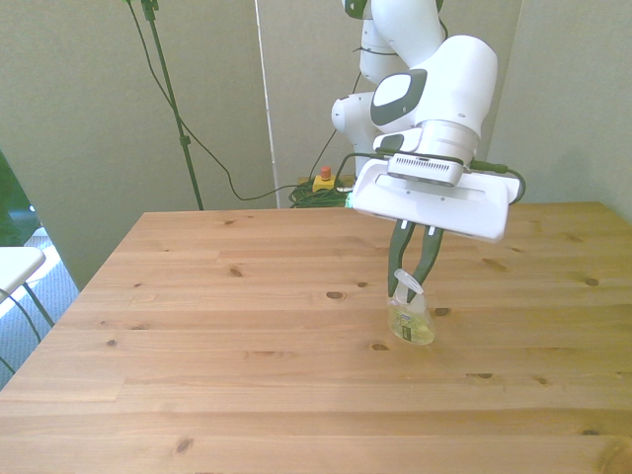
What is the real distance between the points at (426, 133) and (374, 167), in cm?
8.0
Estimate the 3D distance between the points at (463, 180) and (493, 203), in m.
0.05
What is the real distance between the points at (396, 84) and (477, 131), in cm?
13.1
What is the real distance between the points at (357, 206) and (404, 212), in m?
0.07
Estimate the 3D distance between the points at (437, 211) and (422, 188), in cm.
3.9
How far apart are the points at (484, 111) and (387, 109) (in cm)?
12.5
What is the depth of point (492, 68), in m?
0.48
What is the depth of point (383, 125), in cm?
56.4
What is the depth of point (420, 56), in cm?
67.2
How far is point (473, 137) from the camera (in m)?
0.48
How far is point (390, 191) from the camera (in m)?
0.51
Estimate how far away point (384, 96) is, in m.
0.55
